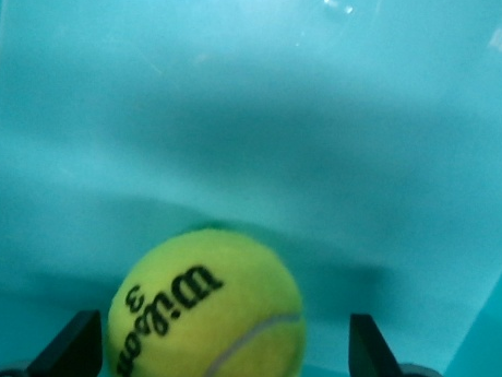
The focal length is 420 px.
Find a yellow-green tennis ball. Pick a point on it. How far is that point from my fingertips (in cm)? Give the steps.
Where the fingertips would meet: at (229, 323), depth ~ 16.4 cm
Yellow-green tennis ball: at (205, 326), depth ~ 12.6 cm
Forward = object depth - fingertip depth = 12.6 - 16.4 = -3.8 cm
Right of the fingertips ~ -0.4 cm
Down from the fingertips ~ -1.3 cm
Straight-line distance = sqrt(forward**2 + right**2 + down**2) = sqrt((-3.8)**2 + (-0.4)**2 + (-1.3)**2) = 4.0 cm
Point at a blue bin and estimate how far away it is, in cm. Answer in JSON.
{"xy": [286, 102], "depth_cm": 15.8}
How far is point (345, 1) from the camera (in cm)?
14.9
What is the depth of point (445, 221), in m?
0.177
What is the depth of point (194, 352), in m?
0.125
